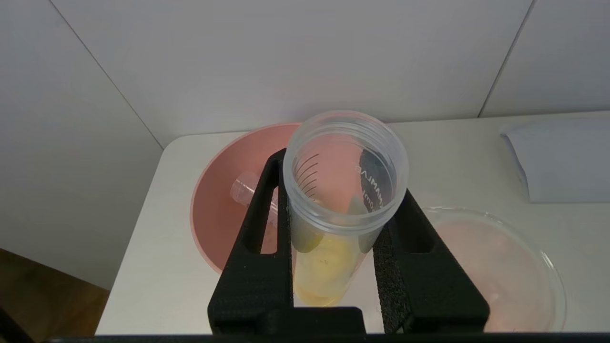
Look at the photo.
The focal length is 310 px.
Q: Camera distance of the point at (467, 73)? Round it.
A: 31 cm
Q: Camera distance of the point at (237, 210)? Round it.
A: 29 cm
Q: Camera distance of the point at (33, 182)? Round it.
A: 45 cm
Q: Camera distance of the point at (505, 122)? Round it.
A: 35 cm
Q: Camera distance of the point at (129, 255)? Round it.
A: 31 cm
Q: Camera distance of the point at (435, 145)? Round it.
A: 34 cm
